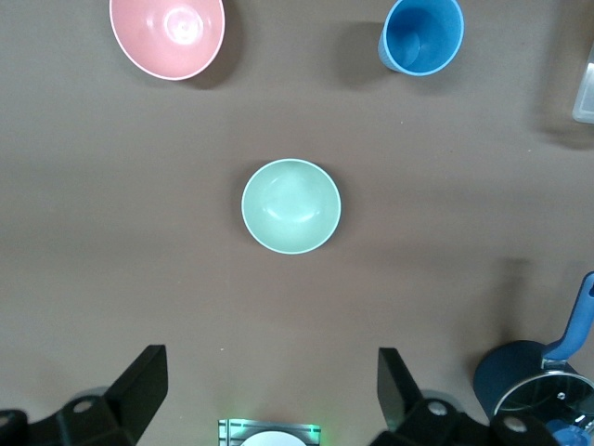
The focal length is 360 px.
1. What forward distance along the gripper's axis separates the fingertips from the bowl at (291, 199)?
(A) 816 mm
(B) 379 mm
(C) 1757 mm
(B) 379 mm
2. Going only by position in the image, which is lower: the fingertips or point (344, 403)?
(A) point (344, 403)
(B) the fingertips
(A) point (344, 403)
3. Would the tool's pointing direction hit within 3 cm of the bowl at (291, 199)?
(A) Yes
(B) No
(B) No
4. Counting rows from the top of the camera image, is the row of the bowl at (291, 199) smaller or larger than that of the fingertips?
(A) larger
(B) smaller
(B) smaller
